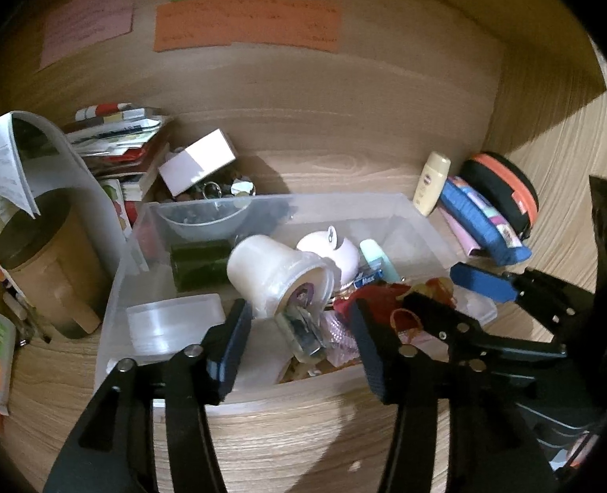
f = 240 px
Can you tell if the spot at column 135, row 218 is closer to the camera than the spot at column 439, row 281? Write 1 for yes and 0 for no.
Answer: 0
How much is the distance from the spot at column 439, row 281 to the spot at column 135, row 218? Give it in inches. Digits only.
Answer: 9.8
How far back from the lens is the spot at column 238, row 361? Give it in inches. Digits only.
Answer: 3.5
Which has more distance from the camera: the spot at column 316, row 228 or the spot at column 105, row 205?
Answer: spot at column 316, row 228
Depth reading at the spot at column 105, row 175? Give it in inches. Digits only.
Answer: 5.6
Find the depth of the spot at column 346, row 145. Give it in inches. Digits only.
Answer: 11.8
